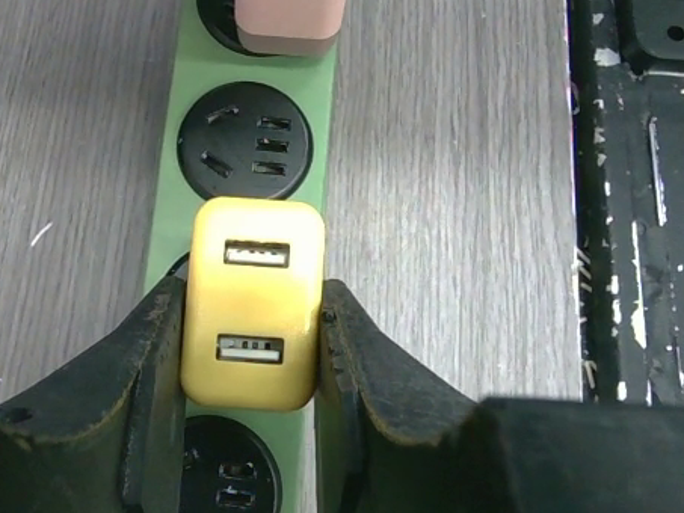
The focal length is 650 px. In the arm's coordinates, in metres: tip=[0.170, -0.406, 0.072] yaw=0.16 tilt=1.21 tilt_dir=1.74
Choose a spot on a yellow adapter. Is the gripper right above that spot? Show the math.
Yellow adapter: at (254, 281)
Going straight down, the gripper lands at: (245, 296)
Gap right in the image ≈ 0.002 m
Gap up in the image ≈ -0.003 m
Image right, in the arm's axes = (cos(yaw), sin(yaw)) = (cos(0.16), sin(0.16)) = (0.987, 0.159)
Image up, in the arm's axes = (-sin(yaw), cos(yaw)) = (-0.159, 0.987)
Move = gap right * image right + gap up * image up = 0.002 * (0.987, 0.159) + (-0.003) * (-0.159, 0.987) = (0.002, -0.003) m
New position = tip + move = (0.170, -0.406) + (0.002, -0.003) = (0.172, -0.409) m
Distance to move = sqrt(0.002^2 + (-0.003)^2) = 0.004 m
Lined up (within 0.02 m)? 0.004 < 0.02, so yes
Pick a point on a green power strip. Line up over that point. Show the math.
Green power strip: at (210, 67)
Going straight down, the gripper lands at: (245, 296)
Gap right in the image ≈ -0.010 m
Gap up in the image ≈ 0.068 m
Image right, in the arm's axes = (cos(yaw), sin(yaw)) = (cos(0.16), sin(0.16)) = (0.987, 0.159)
Image up, in the arm's axes = (-sin(yaw), cos(yaw)) = (-0.159, 0.987)
Move = gap right * image right + gap up * image up = -0.010 * (0.987, 0.159) + 0.068 * (-0.159, 0.987) = (-0.021, 0.066) m
New position = tip + move = (0.170, -0.406) + (-0.021, 0.066) = (0.149, -0.340) m
Distance to move = sqrt((-0.021)^2 + 0.066^2) = 0.069 m
Lined up already (within 0.02 m)? 0.069 >= 0.02, so no
